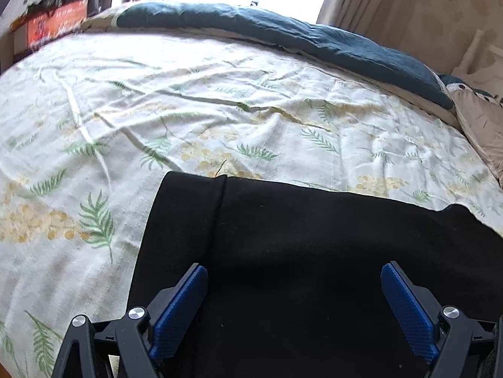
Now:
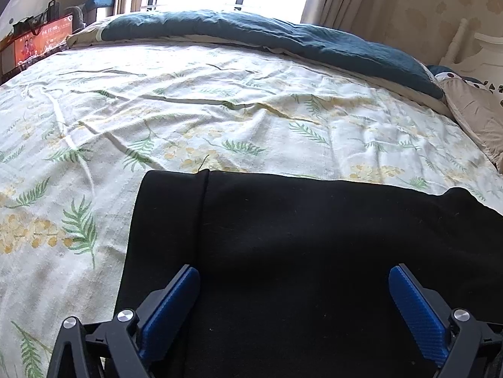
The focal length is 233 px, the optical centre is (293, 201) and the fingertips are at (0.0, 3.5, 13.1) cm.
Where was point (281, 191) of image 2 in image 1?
[292, 200]
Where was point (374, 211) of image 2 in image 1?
[377, 225]
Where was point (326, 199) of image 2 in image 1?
[333, 209]
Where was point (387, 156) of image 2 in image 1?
[393, 168]
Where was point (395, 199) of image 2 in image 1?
[398, 212]
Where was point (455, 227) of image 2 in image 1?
[452, 243]
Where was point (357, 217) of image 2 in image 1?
[362, 229]
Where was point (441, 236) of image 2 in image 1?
[437, 252]
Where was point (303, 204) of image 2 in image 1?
[312, 213]
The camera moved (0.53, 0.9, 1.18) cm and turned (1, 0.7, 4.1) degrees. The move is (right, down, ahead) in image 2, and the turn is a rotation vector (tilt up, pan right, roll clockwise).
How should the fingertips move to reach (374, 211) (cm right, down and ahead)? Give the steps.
Match in image 1: (377, 225)
Lens distortion: small
Without the rotation = (377, 225) rotated by (-1, -0.7, -4.1) degrees = (376, 223)
Shift in y = 223 - 211 = 12 px
Pixels from centre = 223 - 201 = 22 px
Depth = (focal length * move down - pixels from centre * move ahead) / shift = (233 * 0.9 - 22 * 1.18) / 12 = (209.7 - 25.96) / 12 = 183.74 / 12 = 15.3 cm
Right of the camera ~ 5.5 cm
Down from the camera ~ 0.7 cm
From the fingertips = (right, down, depth) - fingertips = (5.5, 0.7, 15.3) - (0.0, 3.5, 13.1) = (5.5, -2.8, 2.2) cm
If I closed now, would that point be between the fingertips? no
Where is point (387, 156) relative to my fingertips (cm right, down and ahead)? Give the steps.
Match in image 1: (393, 168)
Lens distortion: small
Without the rotation = (393, 168) rotated by (-1, -0.7, -4.1) degrees = (387, 165)
Shift in y = 165 - 156 = 9 px, too small to triangulate
Estimated depth ~ 27.8 cm
Right of the camera ~ 12.0 cm
Down from the camera ~ -5.7 cm
From the fingertips = (right, down, depth) - fingertips = (12.0, -5.7, 27.8) - (0.0, 3.5, 13.1) = (12.0, -9.2, 14.7) cm
If I closed now, would that point be between the fingertips? no
